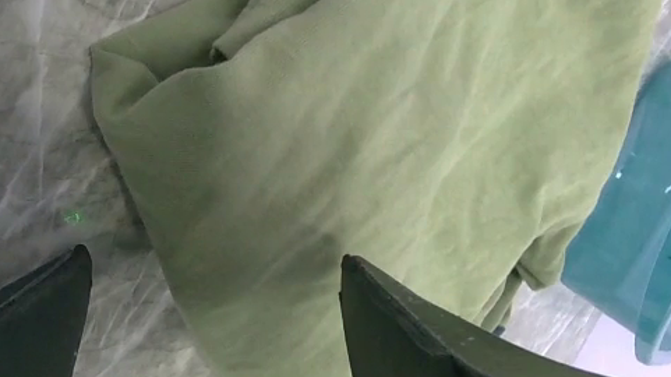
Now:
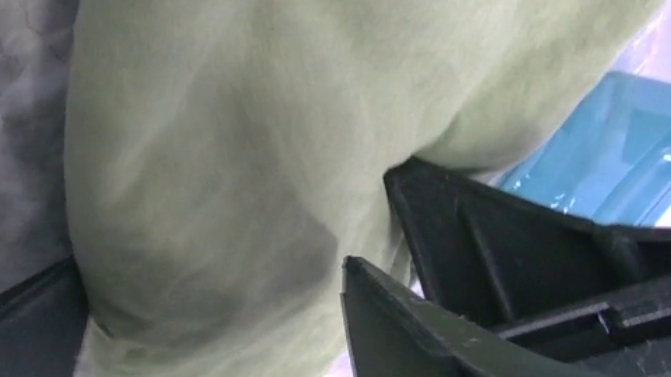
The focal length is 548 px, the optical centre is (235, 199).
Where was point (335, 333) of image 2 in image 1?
out of view
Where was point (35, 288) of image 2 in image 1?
on the gripper
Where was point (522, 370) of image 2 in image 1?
on the gripper
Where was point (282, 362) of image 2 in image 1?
out of view
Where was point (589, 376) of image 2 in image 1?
on the gripper
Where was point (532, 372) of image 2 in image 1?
on the gripper
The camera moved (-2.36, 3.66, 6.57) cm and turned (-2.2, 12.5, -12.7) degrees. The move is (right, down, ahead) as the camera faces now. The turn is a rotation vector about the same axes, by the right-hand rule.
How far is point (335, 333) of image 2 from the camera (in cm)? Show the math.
In image 1: out of view, so can't triangulate
Estimated depth ≈ 20.2 cm
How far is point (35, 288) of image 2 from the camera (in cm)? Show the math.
In image 1: it moves with the camera, so can't triangulate
Estimated depth ≈ 11.2 cm
